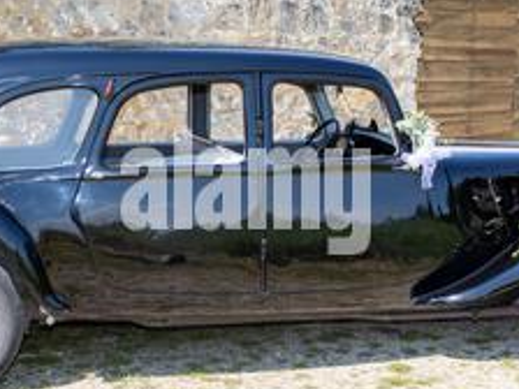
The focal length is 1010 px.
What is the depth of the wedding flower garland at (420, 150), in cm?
498.8
